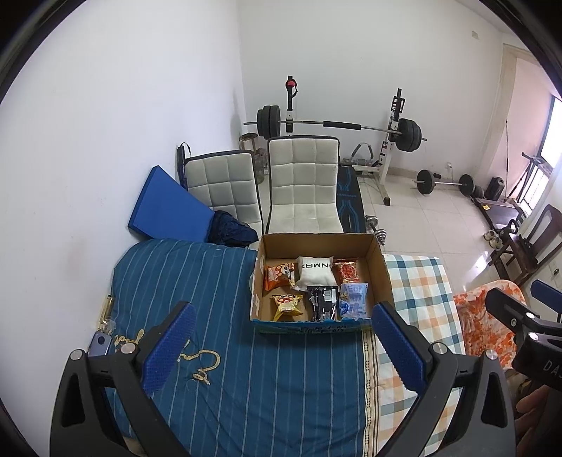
Prompt: How far into the scene is the black pack at 322,302, counting from the camera?
Response: 567 mm or so.

Prompt: How far into the scene is the red pack at 346,271, counting from the camera?
Response: 631 mm or so.

Prompt: How far into the scene is the blue striped cover at 196,281, counting from the camera?
Response: 639 mm or so.

Prompt: How far into the scene is the white pouch at 314,272, counting from the camera?
Response: 607 mm or so.

